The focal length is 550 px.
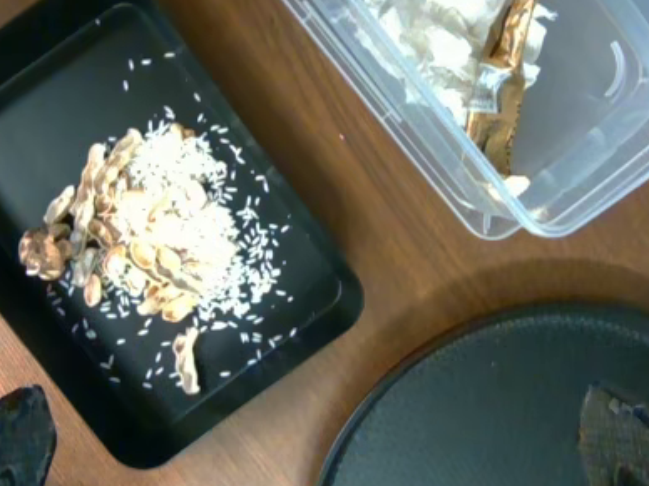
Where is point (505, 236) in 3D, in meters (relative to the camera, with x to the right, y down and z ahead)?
(0.128, -0.005, 0.385)

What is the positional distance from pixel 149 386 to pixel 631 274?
35.3 cm

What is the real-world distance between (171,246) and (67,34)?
0.156m

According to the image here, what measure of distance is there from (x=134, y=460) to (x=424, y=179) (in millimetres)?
266

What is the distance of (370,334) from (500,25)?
0.723 ft

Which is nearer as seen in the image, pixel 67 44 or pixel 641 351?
pixel 67 44

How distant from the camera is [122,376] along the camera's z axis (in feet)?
1.219

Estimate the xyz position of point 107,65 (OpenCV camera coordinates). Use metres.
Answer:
(-0.145, -0.119, 0.356)

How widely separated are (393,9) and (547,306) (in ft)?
0.758

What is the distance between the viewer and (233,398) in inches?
14.52

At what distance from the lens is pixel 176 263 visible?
14.31 inches

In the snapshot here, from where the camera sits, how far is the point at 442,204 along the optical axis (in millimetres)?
383

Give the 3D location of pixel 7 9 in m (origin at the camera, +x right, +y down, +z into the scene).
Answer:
(-0.211, -0.156, 0.350)

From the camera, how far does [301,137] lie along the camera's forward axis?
14.67 inches

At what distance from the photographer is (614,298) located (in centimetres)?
39.8

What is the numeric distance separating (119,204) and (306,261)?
5.15 inches

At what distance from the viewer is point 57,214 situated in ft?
1.174

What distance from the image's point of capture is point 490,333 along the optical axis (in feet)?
1.269

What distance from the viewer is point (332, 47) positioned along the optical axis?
0.368m

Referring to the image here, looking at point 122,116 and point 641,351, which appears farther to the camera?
point 641,351
